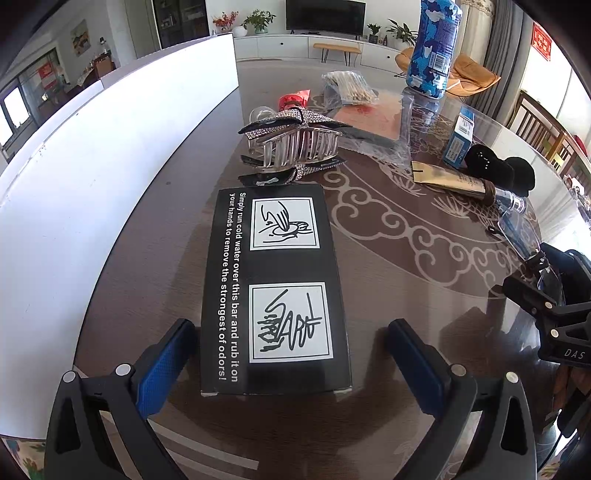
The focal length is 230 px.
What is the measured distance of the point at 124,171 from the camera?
13.5cm

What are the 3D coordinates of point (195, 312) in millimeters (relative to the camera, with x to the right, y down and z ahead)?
(-53, 32, 119)

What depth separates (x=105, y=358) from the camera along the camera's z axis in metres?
0.101

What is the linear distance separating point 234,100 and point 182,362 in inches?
12.67

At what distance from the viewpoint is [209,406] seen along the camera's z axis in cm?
9.4

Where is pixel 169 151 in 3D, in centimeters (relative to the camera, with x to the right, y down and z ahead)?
(-12.0, -10.5, 18.8)

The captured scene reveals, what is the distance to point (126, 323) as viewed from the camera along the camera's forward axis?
114 mm

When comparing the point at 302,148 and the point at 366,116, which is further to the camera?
the point at 366,116

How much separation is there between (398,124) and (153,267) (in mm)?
273

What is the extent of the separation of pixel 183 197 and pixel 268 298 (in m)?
0.121

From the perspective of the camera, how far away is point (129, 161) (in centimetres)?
13.7

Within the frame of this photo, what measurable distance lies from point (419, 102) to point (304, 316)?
42.0 centimetres

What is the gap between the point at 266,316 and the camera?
0.299 ft

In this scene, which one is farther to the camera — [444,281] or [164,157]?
[164,157]

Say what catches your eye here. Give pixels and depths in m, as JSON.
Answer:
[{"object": "black printed cardboard box", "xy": [275, 292], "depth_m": 0.096}]

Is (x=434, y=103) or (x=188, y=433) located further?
(x=434, y=103)

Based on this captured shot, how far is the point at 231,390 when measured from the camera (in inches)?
3.00

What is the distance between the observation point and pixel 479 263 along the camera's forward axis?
131mm
